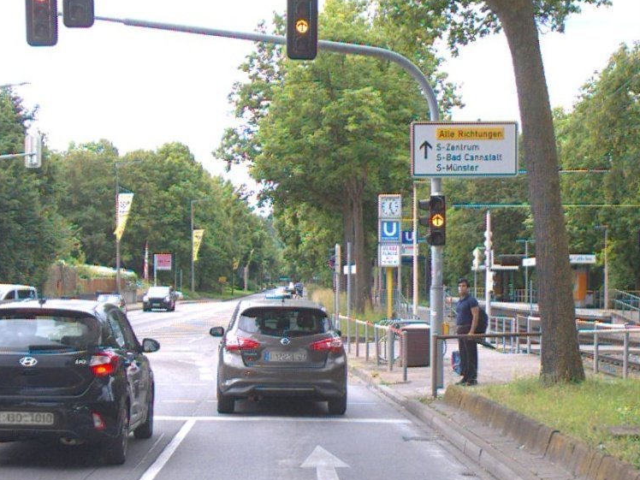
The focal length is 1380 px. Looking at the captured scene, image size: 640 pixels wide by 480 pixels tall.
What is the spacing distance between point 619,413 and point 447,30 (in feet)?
33.6

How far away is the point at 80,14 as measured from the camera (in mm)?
22681

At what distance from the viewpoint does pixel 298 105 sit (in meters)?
51.8

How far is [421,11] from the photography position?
22.5 m

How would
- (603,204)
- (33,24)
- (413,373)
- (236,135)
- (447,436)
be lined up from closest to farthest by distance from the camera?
(447,436) → (33,24) → (413,373) → (236,135) → (603,204)

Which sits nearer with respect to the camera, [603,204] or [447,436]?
[447,436]

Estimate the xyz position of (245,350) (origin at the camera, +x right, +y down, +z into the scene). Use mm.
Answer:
(-941, 1343, 17558)

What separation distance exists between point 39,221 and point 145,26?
163 ft

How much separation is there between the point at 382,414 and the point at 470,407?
1911mm

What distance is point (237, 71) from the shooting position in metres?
60.1

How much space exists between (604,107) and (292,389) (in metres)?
49.5

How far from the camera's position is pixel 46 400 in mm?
12421

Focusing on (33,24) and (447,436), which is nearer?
(447,436)

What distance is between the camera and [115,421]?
12.4 m

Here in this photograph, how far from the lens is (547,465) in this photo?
11.7m

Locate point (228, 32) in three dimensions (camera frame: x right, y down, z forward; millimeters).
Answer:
(-1519, -3290, 23182)

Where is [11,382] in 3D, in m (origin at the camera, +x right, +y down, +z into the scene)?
(-2.78, 1.23, 12.47)

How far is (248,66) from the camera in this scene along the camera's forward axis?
59.7 metres

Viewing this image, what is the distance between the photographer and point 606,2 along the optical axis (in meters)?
21.8

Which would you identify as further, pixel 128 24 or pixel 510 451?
pixel 128 24

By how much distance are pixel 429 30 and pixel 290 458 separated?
11083 mm

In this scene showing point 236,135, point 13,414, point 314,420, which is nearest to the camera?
point 13,414

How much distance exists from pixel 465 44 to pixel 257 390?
7773mm
